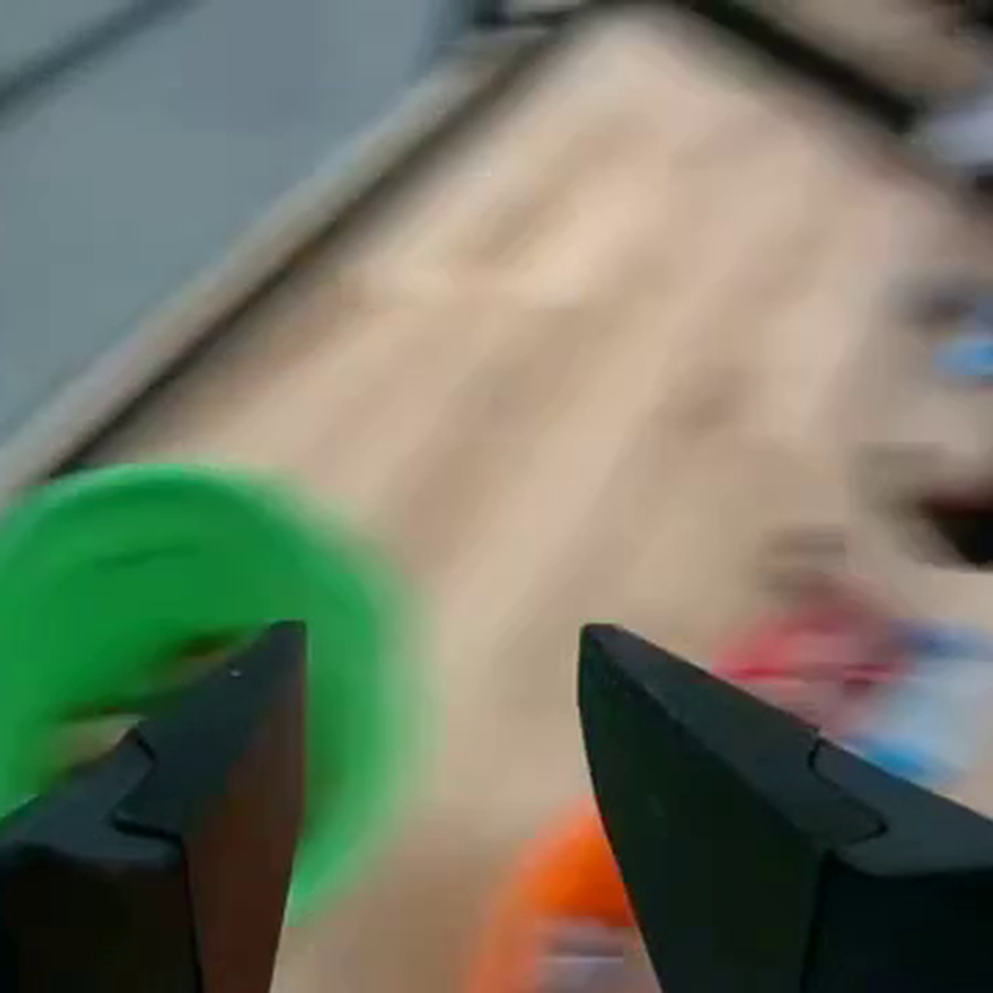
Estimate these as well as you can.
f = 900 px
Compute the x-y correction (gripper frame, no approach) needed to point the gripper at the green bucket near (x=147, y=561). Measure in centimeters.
Left by 9.9 centimeters; down by 8.9 centimeters
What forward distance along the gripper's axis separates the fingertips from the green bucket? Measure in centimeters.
23.6 centimeters
